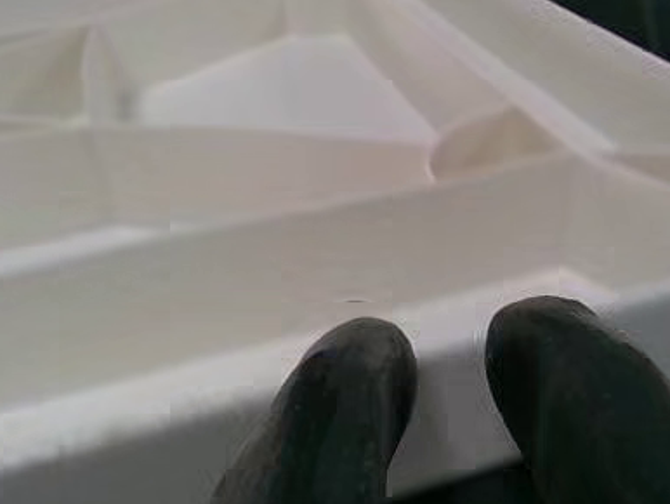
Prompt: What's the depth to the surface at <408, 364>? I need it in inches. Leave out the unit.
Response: 3.6

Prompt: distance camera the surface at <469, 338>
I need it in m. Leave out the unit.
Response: 0.102

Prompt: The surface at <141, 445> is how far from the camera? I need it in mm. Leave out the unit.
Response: 95

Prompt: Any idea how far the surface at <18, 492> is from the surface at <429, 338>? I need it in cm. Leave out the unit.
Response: 5.8

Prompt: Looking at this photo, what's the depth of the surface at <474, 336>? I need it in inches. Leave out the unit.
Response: 4.0

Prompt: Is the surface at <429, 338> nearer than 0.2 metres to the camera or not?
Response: Yes

